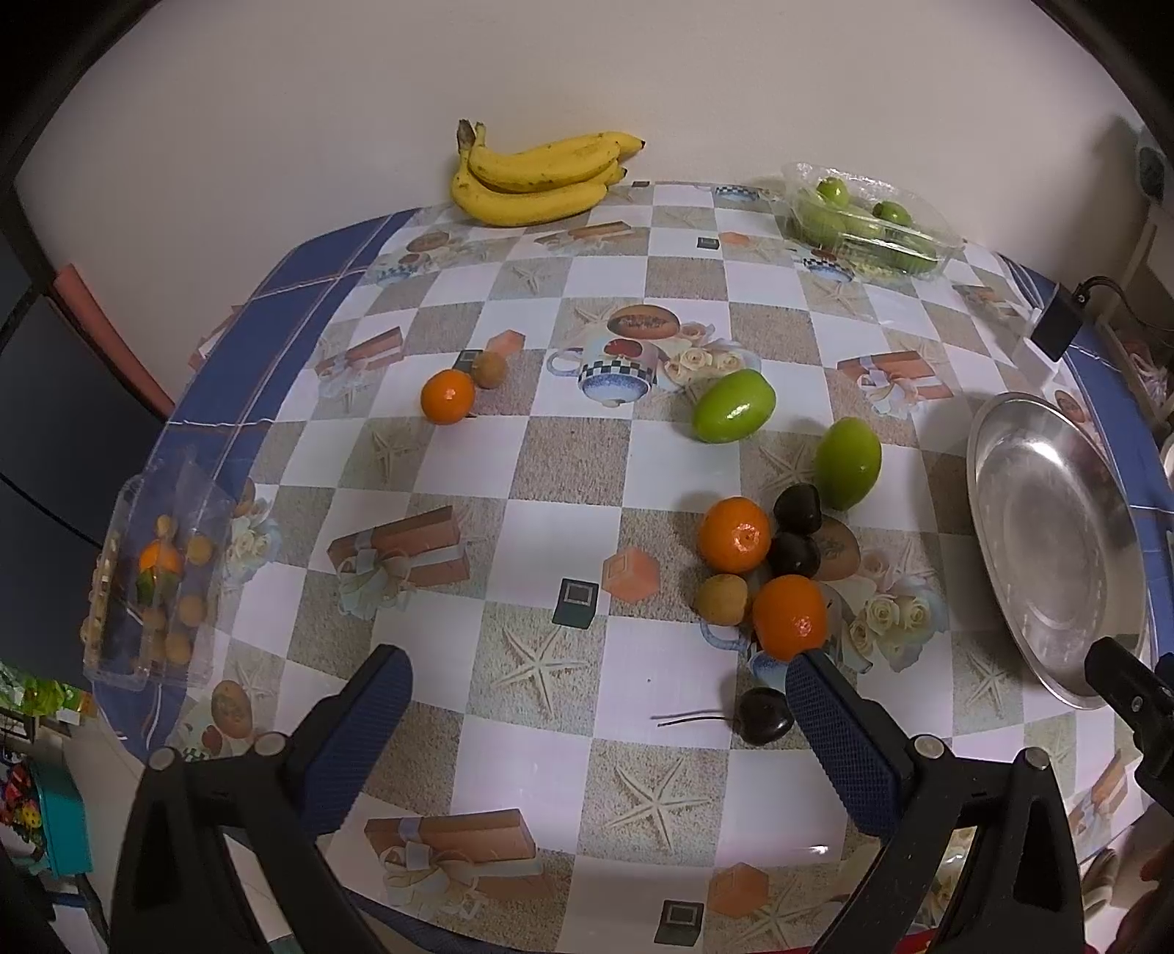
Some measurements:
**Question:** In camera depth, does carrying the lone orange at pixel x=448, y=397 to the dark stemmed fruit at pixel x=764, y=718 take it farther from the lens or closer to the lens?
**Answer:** closer

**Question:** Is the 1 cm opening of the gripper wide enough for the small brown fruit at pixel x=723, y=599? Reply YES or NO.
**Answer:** NO

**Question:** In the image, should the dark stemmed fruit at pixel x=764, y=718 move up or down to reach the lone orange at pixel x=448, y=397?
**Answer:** up

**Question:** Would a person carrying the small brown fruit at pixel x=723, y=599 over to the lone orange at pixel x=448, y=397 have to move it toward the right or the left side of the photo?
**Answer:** left

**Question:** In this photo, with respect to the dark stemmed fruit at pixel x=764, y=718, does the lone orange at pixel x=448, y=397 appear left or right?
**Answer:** left

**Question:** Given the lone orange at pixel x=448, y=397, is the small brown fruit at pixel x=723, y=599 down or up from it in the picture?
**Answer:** down

